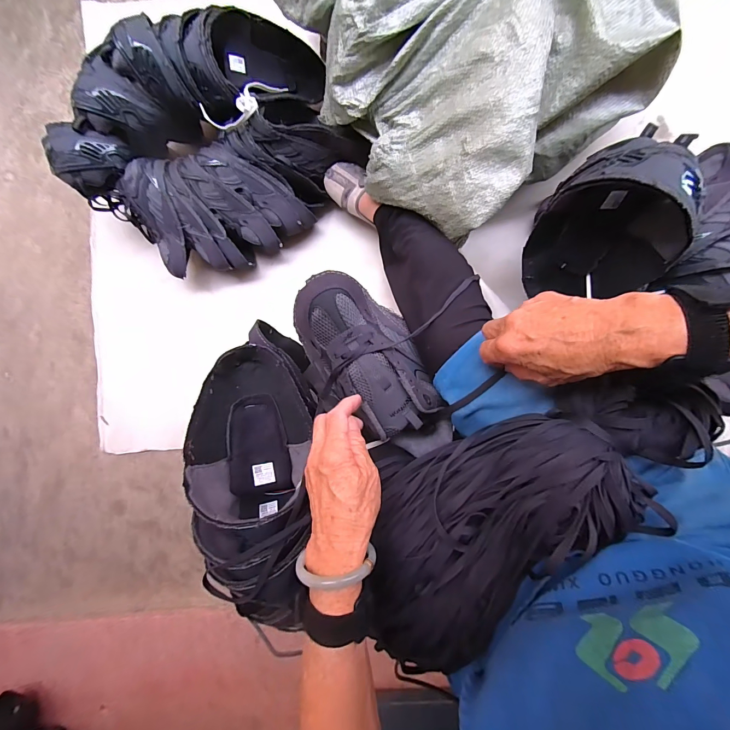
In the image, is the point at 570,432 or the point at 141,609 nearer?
the point at 570,432

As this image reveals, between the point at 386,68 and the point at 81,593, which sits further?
the point at 81,593

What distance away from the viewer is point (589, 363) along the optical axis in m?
0.244

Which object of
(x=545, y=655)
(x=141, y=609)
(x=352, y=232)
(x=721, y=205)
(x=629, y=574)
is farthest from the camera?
(x=141, y=609)

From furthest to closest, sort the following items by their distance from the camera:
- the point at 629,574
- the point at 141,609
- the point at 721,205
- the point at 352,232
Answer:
1. the point at 141,609
2. the point at 352,232
3. the point at 721,205
4. the point at 629,574

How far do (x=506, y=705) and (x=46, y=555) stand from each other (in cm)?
115.6

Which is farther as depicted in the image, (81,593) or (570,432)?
(81,593)

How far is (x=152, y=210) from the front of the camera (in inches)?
25.58

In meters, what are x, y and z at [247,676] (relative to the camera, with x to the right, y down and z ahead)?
(-0.273, 0.727, 0.803)

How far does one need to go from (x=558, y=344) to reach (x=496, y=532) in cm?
17.8

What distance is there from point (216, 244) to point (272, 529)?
0.549 m

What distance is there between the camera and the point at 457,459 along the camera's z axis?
0.345 meters

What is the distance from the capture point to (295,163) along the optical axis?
0.642 meters

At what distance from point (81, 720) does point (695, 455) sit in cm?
137.9

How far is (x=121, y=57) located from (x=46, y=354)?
0.692 m

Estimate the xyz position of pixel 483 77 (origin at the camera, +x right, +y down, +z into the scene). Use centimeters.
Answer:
(16.2, -39.2, 44.9)

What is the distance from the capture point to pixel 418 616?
1.082ft

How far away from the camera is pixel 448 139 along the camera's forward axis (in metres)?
0.489

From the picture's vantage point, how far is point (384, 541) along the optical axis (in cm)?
35.2

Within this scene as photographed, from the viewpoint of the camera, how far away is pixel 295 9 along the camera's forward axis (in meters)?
0.555

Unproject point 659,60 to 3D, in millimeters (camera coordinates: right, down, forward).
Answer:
(425, -439, 469)

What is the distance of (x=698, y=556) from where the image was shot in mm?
247

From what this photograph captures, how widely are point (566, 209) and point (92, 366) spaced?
1026 millimetres
